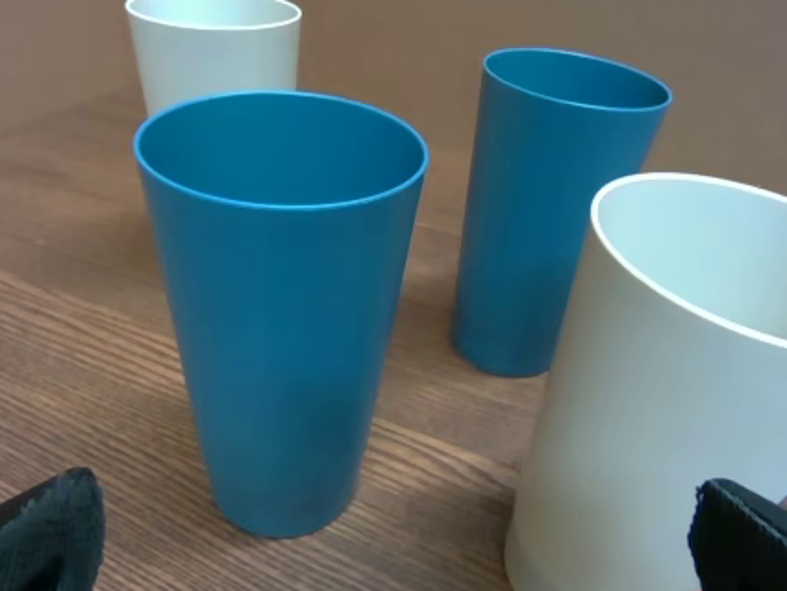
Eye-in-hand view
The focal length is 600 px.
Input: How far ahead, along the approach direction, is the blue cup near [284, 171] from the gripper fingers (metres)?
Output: 0.16
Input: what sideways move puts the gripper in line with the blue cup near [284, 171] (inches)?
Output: 2 left
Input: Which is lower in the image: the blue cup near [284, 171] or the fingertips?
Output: the fingertips
